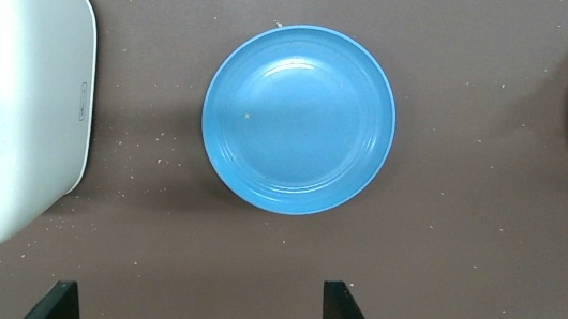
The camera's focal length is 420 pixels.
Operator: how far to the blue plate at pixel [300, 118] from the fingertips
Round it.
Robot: about 30 centimeters
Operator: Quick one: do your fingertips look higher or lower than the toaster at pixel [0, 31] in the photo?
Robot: lower
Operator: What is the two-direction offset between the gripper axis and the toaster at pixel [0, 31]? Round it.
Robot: left 14 centimeters / up 12 centimeters
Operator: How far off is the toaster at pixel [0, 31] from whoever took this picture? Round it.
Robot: about 28 centimeters
